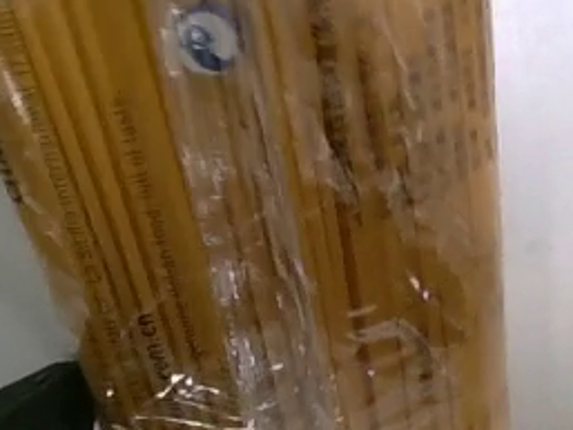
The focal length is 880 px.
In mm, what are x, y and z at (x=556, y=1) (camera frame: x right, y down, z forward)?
(46, -37, 149)

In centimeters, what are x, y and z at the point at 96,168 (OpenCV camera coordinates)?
(-2.3, -0.6, 11.2)

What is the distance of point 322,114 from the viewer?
116 mm

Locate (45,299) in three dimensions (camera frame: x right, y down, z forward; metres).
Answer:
(-0.038, 0.014, 0.143)

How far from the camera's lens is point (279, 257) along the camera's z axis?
12.2 centimetres

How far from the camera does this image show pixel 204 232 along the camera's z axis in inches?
4.64

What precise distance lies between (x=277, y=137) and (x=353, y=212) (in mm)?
16

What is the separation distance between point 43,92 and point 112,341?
36 mm

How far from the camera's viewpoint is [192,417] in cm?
13.0

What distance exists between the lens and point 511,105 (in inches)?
6.08

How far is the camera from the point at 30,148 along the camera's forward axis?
11.1 centimetres

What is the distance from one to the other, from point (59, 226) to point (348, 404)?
0.052m

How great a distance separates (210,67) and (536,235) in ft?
0.280

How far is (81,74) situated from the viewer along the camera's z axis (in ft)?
0.352

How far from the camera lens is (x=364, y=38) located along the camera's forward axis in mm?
114

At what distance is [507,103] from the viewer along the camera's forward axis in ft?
0.506
